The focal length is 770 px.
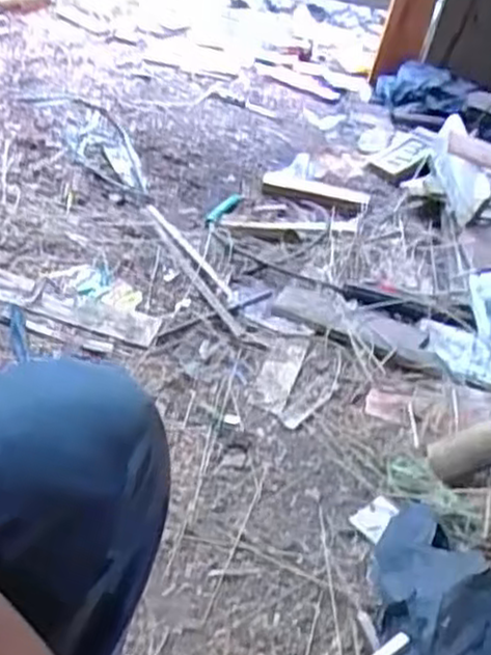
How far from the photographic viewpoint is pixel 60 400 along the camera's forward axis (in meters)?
0.419

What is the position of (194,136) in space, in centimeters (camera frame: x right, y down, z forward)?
(-10.4, -39.2, 160.1)

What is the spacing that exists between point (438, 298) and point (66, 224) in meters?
0.644

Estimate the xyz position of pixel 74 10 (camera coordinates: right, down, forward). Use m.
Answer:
(-0.435, -0.805, 1.997)

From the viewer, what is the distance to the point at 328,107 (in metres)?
1.841

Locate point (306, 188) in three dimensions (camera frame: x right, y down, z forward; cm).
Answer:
(12.2, -27.5, 153.5)

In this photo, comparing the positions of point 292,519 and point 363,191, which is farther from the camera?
point 363,191

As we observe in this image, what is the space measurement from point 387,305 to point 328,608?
1.853 ft

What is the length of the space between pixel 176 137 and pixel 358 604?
3.470 ft

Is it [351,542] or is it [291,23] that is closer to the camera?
[351,542]

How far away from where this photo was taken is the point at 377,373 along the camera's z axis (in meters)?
1.152

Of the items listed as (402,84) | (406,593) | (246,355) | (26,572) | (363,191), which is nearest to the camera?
(26,572)

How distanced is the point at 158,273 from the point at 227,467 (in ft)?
1.330

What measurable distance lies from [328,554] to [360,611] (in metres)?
0.082

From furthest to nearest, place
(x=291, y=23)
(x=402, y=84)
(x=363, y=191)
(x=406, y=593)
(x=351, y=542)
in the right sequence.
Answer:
(x=291, y=23)
(x=402, y=84)
(x=363, y=191)
(x=351, y=542)
(x=406, y=593)

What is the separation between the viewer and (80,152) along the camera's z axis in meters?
1.498

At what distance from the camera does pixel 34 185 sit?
136.1cm

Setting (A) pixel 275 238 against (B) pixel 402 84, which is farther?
(B) pixel 402 84

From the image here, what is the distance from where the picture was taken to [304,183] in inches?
60.83

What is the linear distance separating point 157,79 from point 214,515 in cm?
113.2

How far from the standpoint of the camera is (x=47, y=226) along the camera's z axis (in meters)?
1.282

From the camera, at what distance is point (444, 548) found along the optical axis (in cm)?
87.6

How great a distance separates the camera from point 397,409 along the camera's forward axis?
1106 millimetres
